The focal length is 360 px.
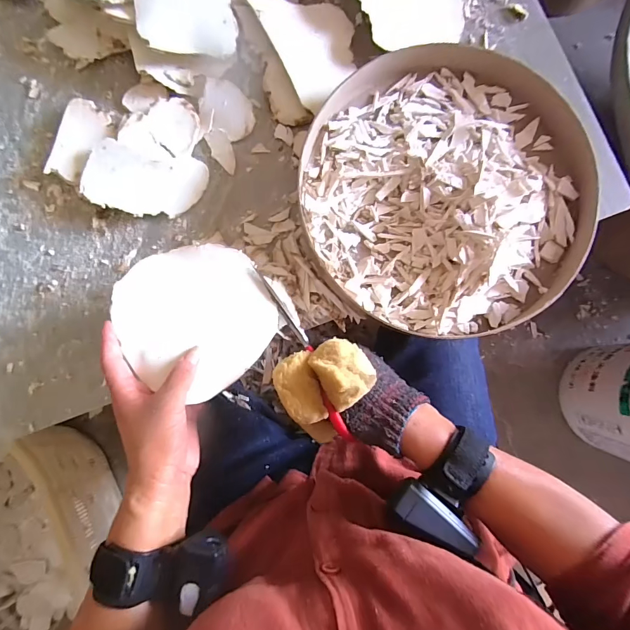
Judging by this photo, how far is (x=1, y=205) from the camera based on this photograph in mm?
431

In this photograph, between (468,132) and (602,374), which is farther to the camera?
(602,374)

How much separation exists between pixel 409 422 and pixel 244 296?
0.190 meters

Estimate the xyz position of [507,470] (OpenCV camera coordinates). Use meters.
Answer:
(0.148, 0.120, 0.277)

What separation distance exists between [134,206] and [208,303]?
158 millimetres

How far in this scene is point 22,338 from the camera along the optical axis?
418 millimetres

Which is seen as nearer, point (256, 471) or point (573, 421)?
point (256, 471)

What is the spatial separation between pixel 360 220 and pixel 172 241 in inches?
8.57

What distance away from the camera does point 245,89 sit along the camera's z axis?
1.414ft

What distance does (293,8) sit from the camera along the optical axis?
1.335 ft

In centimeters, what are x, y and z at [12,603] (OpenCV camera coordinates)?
(-74.8, 71.3, 89.0)

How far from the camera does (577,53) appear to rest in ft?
3.133

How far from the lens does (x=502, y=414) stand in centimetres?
89.0

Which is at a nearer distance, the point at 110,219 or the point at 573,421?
the point at 110,219

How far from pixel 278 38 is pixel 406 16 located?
14.5cm

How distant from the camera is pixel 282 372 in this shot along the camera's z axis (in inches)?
11.68

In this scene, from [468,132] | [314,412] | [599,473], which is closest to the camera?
[314,412]

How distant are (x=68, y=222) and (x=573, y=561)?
0.570 metres

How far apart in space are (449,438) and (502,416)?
715 mm

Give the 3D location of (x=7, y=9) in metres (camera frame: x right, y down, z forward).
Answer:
(-0.392, -0.389, 0.459)

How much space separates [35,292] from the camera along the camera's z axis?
0.419 m

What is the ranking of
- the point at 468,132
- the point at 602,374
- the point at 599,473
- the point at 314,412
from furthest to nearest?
the point at 599,473
the point at 602,374
the point at 468,132
the point at 314,412

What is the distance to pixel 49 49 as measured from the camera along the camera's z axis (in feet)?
1.466
